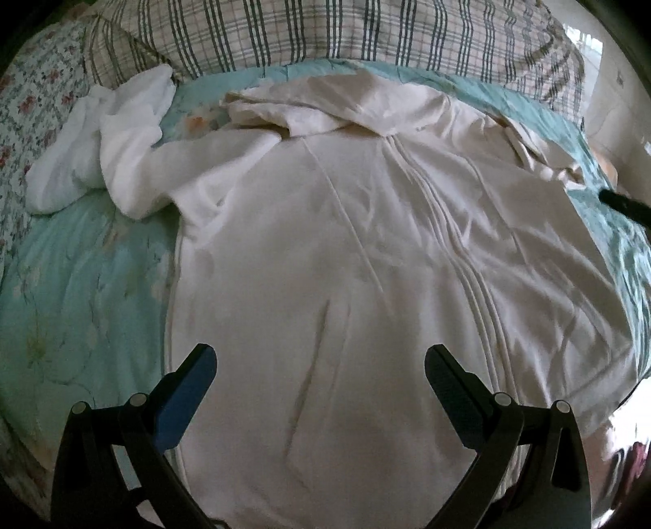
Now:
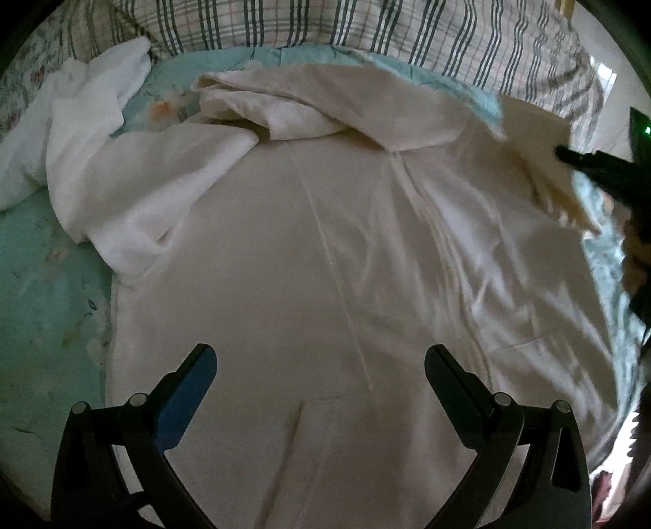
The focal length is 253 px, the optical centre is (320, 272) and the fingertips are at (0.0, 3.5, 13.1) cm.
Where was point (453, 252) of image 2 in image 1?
[440, 200]
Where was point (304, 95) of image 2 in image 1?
[312, 101]
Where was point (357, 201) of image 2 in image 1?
[360, 171]
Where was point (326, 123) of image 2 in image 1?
[332, 120]
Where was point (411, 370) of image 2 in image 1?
[412, 279]
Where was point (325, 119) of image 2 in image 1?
[331, 118]
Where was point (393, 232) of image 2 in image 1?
[389, 189]
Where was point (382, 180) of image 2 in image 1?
[378, 156]
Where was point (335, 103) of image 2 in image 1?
[336, 106]
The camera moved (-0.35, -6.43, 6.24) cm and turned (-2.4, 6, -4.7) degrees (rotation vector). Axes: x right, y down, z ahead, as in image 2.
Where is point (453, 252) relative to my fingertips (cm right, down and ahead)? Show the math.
Same point in image 1: (440, 200)
Lens distortion: too large to triangulate
Depth by eye ≈ 19.7 cm
Right of the camera ≈ 11.5 cm
Down from the camera ≈ -1.8 cm
Offset = (right, down, depth) − fingertips = (11.5, -1.8, 19.7) − (0.0, 3.5, 13.1) = (11.5, -5.3, 6.6) cm
Is that point where the fingertips would close? no
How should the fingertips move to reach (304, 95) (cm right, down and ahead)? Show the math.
Same point in image 1: (312, 101)
Lens distortion: too large to triangulate
Depth by eye ≈ 23.9 cm
Right of the camera ≈ -1.8 cm
Down from the camera ≈ -20.6 cm
Offset = (right, down, depth) − fingertips = (-1.8, -20.6, 23.9) − (0.0, 3.5, 13.1) = (-1.8, -24.1, 10.8) cm
Is that point where the fingertips would close? no
